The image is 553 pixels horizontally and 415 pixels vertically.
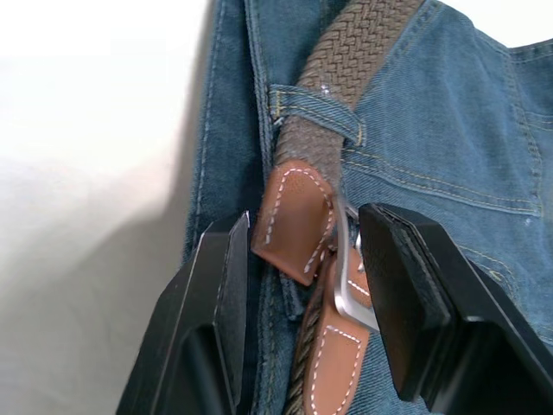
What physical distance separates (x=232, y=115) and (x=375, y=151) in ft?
0.232

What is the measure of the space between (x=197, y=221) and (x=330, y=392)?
0.063 metres

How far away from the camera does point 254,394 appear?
0.303ft

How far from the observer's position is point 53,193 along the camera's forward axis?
96 mm

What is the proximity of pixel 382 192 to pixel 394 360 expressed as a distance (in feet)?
0.303

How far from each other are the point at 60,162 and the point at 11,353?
0.169 ft

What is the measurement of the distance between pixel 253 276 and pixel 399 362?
50 mm

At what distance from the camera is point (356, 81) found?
13.8 cm

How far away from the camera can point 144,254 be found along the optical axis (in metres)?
0.104

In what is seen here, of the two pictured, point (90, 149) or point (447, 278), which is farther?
point (90, 149)

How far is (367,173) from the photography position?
0.149 m

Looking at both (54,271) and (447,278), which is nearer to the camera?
(447,278)

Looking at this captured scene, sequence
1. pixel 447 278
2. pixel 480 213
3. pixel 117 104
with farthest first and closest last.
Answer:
1. pixel 480 213
2. pixel 117 104
3. pixel 447 278

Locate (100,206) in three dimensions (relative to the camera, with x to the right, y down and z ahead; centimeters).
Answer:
(-5.3, 0.0, 10.1)

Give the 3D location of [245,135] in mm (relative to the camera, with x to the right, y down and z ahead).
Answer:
(-12, -25, 120)

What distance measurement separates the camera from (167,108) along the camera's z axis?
0.117 m

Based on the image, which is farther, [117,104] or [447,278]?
[117,104]

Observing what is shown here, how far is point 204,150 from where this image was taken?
0.112 meters

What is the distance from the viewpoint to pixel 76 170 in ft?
0.329

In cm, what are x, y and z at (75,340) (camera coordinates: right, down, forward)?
(-5.5, 3.7, 9.1)

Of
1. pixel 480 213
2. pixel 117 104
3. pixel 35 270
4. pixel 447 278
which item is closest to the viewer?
pixel 447 278

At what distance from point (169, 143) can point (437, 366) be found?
98 mm

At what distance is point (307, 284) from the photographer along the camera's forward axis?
0.335 ft
